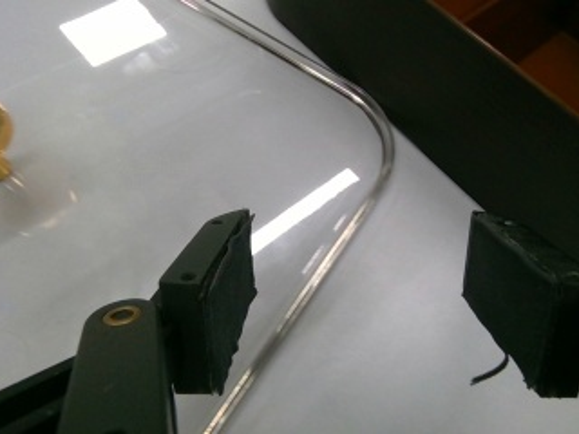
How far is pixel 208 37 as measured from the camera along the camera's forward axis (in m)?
0.205

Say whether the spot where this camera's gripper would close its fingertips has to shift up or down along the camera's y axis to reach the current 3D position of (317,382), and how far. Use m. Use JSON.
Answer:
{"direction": "down", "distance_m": 0.052}

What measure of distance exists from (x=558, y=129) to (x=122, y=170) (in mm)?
165

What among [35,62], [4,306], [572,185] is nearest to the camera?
[572,185]

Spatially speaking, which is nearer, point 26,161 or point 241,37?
point 26,161

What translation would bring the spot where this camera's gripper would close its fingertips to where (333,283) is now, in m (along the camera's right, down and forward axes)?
(-0.003, 0.019, 0.042)

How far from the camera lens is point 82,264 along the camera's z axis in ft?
0.506

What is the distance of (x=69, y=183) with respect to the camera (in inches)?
6.61

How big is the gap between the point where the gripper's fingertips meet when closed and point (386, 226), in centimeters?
5.6

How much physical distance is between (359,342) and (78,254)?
111 mm

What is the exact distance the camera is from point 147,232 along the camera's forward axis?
0.160 meters

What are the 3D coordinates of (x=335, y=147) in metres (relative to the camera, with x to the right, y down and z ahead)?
(0.021, -0.032, 0.178)

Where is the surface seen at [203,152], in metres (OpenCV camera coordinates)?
(-0.037, -0.028, 0.176)

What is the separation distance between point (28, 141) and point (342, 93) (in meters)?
0.141

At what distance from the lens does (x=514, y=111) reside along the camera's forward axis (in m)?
0.127

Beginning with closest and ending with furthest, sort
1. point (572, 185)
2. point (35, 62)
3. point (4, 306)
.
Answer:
1. point (572, 185)
2. point (4, 306)
3. point (35, 62)

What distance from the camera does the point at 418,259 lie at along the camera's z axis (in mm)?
157

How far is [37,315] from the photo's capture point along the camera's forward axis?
0.146m

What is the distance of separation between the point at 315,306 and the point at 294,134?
79 millimetres

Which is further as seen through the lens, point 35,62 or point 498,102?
point 35,62

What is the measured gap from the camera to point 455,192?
6.70 inches

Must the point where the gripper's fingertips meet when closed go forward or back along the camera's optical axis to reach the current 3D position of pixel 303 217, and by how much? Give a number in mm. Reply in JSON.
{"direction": "forward", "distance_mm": 53}

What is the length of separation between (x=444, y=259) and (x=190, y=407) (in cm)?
11.0

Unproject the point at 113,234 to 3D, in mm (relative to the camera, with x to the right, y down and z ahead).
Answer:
(-68, 7, 159)

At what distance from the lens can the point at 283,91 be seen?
0.627 feet

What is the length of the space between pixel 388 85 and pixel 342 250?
2.98 inches
